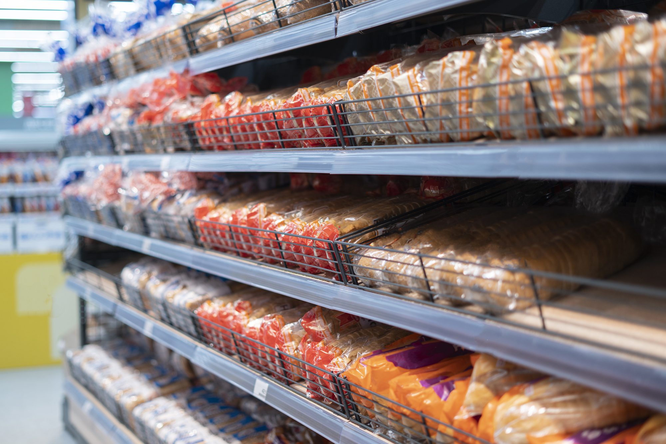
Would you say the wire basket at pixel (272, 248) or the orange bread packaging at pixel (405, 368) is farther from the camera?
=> the wire basket
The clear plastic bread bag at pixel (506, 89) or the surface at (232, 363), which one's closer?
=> the clear plastic bread bag at pixel (506, 89)
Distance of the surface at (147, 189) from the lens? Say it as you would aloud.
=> nine feet
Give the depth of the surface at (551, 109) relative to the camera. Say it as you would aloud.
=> four feet
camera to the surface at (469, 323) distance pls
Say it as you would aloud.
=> five feet
